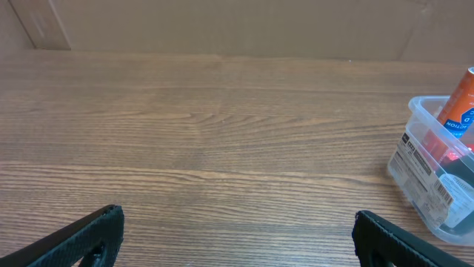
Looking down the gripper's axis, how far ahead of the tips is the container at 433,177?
Around 12.0 centimeters
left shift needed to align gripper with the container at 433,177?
No
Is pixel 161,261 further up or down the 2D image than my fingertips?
Down
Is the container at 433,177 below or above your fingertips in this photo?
Above
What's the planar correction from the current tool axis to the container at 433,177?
Right: 19.3 centimeters, down: 6.8 centimeters
